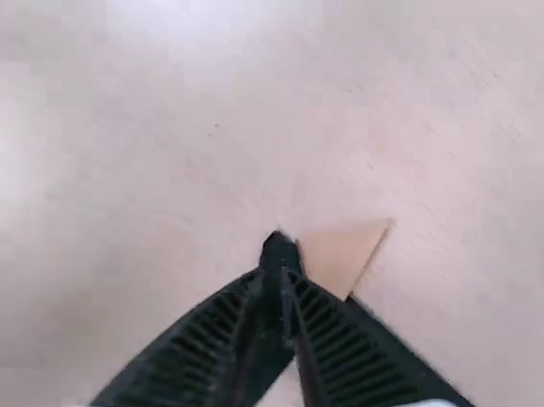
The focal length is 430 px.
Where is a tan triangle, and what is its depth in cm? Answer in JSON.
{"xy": [336, 258], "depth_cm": 16.3}
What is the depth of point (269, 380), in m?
0.156
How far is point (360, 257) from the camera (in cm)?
16.4
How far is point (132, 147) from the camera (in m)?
0.154
